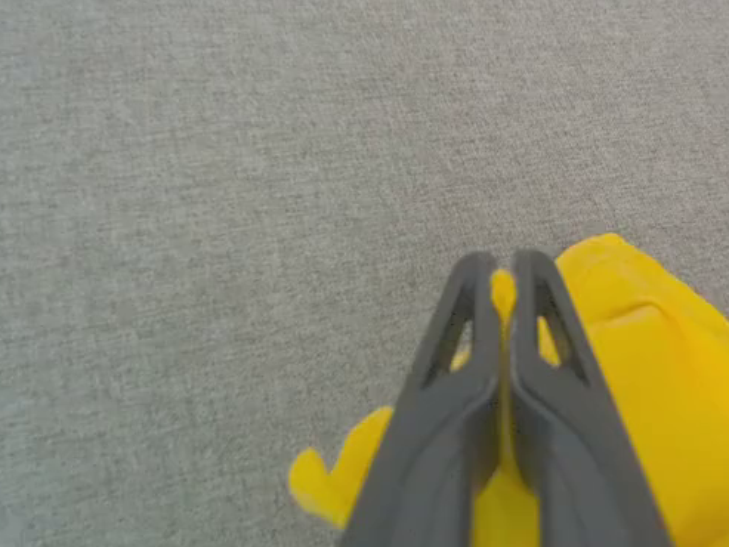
Input: Using depth, how far is pixel (297, 222) from pixel (268, 392)? Round it.
Output: 2 inches.
Input: Depth to pixel (133, 532), please. Round it.
Output: 7 inches.
Input: How far away does pixel (70, 419) sit from the point where this was shot? Round it.
Output: 7 inches.
